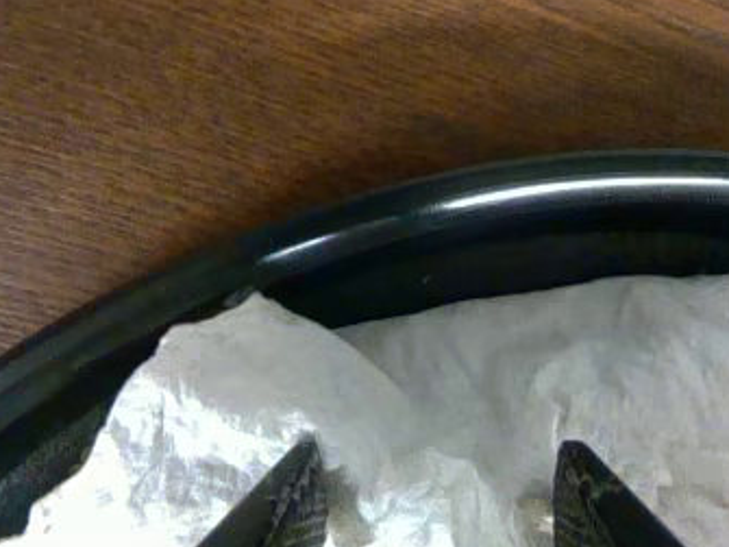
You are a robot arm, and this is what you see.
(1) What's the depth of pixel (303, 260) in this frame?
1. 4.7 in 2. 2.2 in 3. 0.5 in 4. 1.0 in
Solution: 1
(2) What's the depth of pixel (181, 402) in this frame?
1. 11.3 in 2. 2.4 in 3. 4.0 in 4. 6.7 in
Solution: 3
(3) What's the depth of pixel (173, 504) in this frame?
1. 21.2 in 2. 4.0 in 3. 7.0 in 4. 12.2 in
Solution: 2
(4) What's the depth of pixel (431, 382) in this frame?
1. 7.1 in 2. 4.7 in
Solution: 2
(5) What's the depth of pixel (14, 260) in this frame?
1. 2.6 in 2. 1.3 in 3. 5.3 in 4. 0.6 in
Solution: 3
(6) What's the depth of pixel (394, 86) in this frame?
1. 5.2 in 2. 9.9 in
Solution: 1
